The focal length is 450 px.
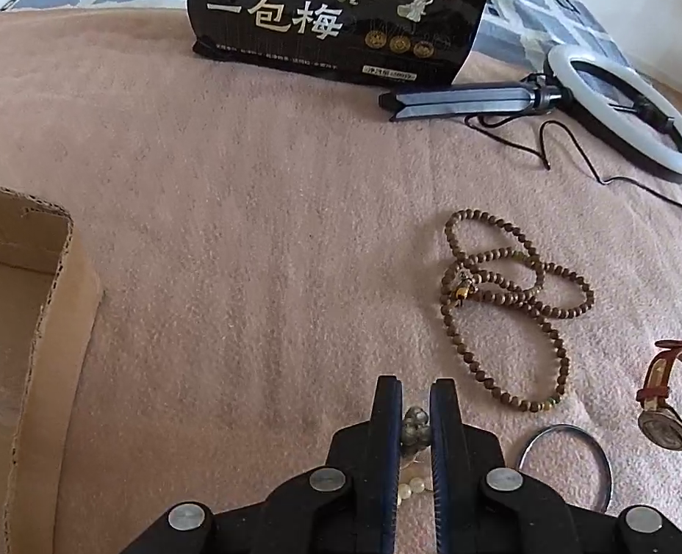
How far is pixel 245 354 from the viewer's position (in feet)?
0.76

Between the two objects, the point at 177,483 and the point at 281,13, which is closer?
the point at 177,483

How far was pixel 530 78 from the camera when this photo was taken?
0.42m

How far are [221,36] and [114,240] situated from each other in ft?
0.67

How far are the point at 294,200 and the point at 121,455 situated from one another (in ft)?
0.61

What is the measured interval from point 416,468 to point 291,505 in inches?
6.18

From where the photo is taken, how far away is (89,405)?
19.9cm

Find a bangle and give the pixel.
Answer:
(565, 463)

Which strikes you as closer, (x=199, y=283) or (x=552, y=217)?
(x=199, y=283)

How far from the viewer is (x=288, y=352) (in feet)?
0.77

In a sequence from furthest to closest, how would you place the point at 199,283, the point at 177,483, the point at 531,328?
the point at 531,328, the point at 199,283, the point at 177,483

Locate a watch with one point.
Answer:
(675, 400)

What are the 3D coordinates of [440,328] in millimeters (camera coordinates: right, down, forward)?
(58, 30, 260)

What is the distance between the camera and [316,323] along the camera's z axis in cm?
24.7

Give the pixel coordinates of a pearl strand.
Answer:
(414, 429)

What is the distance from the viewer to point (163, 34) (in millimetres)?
364

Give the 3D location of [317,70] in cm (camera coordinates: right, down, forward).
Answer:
(-2.5, -18.0, 37.0)

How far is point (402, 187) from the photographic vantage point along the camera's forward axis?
316 mm

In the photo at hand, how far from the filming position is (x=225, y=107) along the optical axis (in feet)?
1.07

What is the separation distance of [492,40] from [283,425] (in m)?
0.54

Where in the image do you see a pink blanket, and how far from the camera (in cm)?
(234, 224), 27.3 cm
